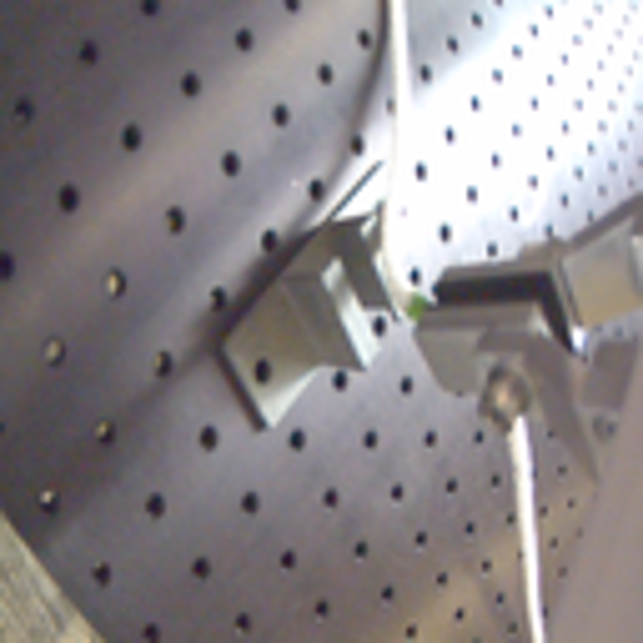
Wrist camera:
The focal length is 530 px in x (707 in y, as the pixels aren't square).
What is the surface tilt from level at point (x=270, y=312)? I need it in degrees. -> 1
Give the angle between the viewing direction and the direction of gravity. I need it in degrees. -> 34
